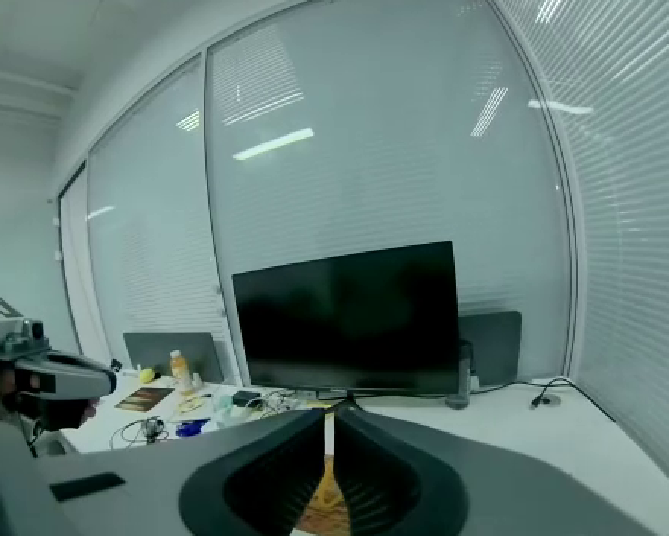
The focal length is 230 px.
**Estimate the distance from the camera to the spot at pixel (535, 244).**
I'd say 558 millimetres.

**I want to know how far the spot at pixel (140, 154) is from the camera.**
975 millimetres, roughly.

**I'd like to know which is nearer the camera: the spot at pixel (358, 206) or the spot at pixel (399, 255).**
That's the spot at pixel (399, 255).

**Between the spot at pixel (400, 154) and the spot at pixel (140, 154), what's the distance?**
They're about 1293 millimetres apart.

**The spot at pixel (400, 154) vs the spot at pixel (361, 294): is the first one nearer the camera?**
No

**For this image, determine the depth of the spot at pixel (421, 185).**
About 643 millimetres from the camera.

**How far apart, point to point, are the spot at pixel (399, 255) and the spot at pixel (535, 244)?**
Just about 460 millimetres.

